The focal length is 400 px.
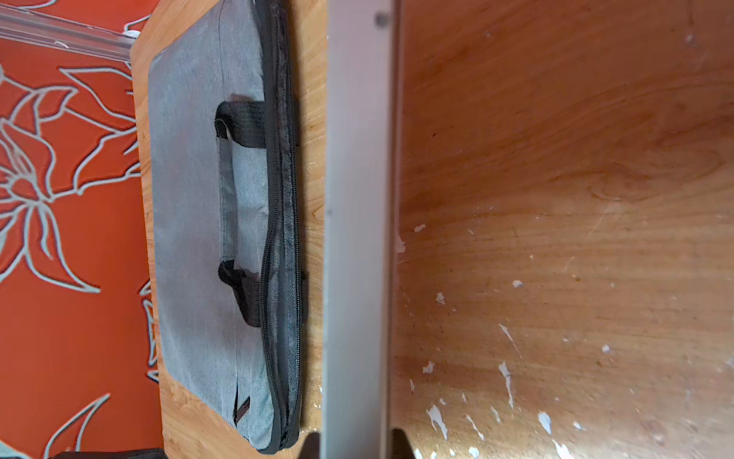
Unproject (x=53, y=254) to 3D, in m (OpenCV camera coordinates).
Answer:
(-0.518, 0.039, 0.640)

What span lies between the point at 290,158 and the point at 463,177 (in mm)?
164

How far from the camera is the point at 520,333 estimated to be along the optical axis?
21.3cm

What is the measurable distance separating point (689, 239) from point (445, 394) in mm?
150

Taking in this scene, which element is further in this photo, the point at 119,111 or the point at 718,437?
the point at 119,111

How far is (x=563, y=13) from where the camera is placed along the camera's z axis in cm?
19.1

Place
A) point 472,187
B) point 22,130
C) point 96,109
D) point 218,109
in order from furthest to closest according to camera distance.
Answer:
point 96,109 > point 22,130 > point 218,109 > point 472,187

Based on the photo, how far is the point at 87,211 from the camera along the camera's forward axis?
67.8cm

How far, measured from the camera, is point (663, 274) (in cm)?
16.8

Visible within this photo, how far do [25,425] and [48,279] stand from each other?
0.685 feet

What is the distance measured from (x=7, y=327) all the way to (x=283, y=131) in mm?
586

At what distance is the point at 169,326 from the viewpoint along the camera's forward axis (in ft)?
1.698

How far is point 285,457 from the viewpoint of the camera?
39.3cm

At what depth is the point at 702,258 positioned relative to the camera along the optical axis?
0.159m

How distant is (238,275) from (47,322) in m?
0.477

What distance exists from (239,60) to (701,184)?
1.091 feet

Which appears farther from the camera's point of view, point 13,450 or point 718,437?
point 13,450

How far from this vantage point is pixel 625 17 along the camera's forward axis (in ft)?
0.570

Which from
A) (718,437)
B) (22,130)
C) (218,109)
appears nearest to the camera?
(718,437)

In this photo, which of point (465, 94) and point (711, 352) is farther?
point (465, 94)

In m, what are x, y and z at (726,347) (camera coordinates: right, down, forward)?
(0.139, 0.042, 0.155)

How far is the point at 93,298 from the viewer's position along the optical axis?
66.9cm

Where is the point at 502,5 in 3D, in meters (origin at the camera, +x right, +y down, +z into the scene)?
(0.072, -0.111, 0.212)
